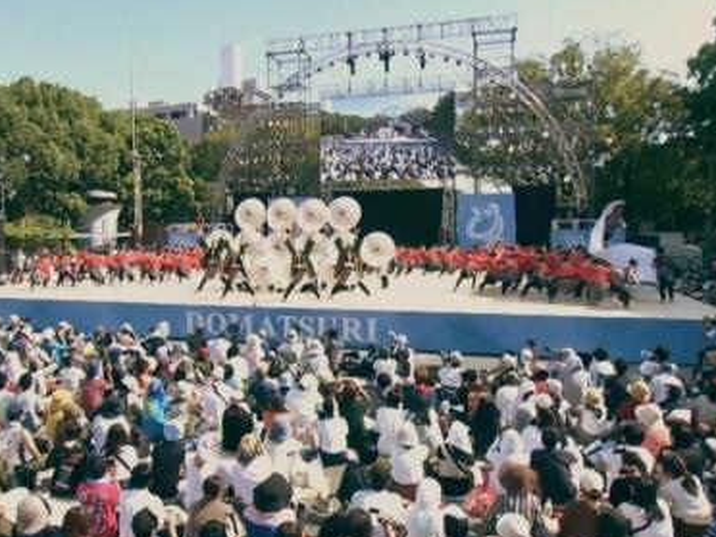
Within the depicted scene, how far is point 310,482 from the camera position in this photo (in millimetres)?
5505

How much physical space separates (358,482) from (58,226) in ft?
132

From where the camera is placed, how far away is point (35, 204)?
4253 cm

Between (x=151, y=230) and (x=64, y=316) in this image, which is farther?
(x=151, y=230)

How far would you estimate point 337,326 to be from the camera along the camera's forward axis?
14.9 metres

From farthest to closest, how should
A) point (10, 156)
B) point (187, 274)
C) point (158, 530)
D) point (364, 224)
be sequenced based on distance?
point (10, 156), point (364, 224), point (187, 274), point (158, 530)

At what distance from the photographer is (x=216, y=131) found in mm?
57792

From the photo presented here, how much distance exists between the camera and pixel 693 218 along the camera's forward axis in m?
47.8

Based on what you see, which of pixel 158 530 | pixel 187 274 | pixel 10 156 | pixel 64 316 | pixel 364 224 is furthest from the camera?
pixel 10 156

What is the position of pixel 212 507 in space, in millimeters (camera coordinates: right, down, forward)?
(-878, 1438, 4366)

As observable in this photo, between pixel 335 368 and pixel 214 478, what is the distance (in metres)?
5.81

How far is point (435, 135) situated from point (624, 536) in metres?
29.3

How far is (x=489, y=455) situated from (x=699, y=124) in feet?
113

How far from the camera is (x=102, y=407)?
639cm

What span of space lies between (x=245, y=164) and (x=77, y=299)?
55.8 feet

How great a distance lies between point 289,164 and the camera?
107 feet

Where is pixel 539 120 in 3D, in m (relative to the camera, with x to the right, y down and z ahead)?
(7.18, -5.91, 30.07)

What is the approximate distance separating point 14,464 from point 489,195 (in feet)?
67.3

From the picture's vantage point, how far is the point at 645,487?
4575 millimetres

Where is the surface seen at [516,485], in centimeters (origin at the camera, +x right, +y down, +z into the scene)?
(99, 137, 472)

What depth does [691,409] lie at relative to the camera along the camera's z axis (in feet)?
23.6

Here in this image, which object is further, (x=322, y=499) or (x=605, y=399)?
(x=605, y=399)
